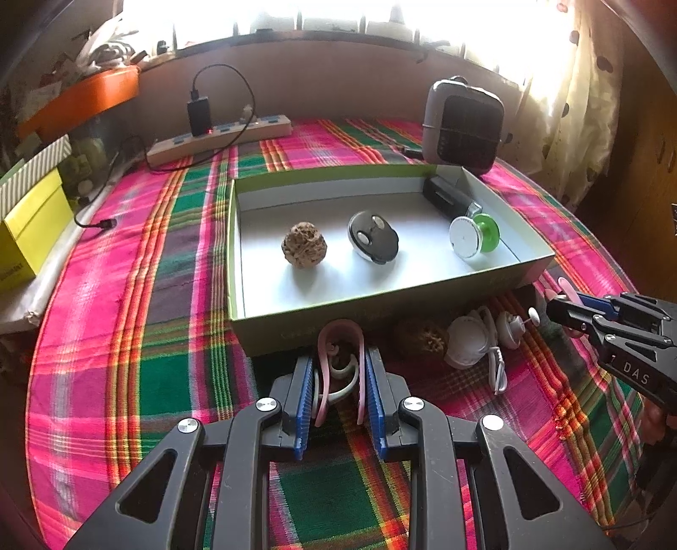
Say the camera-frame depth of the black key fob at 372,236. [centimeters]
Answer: 17.3 cm.
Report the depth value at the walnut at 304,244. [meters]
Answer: Somewhere near 0.158 m.
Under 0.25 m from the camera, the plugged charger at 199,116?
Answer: Nope.
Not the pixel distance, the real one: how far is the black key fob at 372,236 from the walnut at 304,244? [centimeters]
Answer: Roughly 4.7 cm.
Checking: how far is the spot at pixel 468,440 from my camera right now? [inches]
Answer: Its depth is about 2.4 in.
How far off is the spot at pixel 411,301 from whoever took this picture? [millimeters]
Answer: It's roughly 133 mm from the lens.
